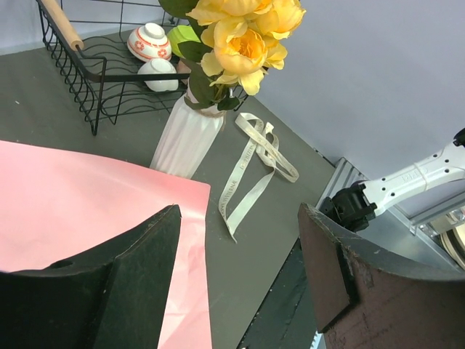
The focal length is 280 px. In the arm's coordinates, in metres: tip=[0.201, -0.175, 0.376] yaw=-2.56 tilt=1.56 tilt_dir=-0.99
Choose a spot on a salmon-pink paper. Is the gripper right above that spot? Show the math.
Salmon-pink paper: pixel (67, 201)
Where the gripper would land: (136, 332)
Offset right in the image ≈ -0.153 m
Offset up in the image ≈ 0.176 m
Image right, in the arm's axes = (cos(yaw), sin(yaw)) = (cos(-2.56), sin(-2.56)) = (-0.836, -0.549)
Image up, in the arm's axes = (-sin(yaw), cos(yaw)) = (0.549, -0.836)
Move = offset right · image right + offset up · image up = -0.153 · (-0.836, -0.549) + 0.176 · (0.549, -0.836) = (0.225, -0.063) m
New position = tip + move = (0.201, -0.175) + (0.225, -0.063) = (0.426, -0.238) m
Distance to move = √(0.225² + (-0.063)²) = 0.234 m
Lined up (within 0.02 m)? 0.234 ≥ 0.02, so no
